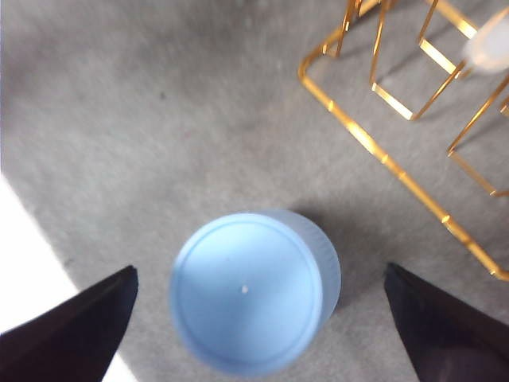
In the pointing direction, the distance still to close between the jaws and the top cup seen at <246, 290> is 1.0 centimeters.
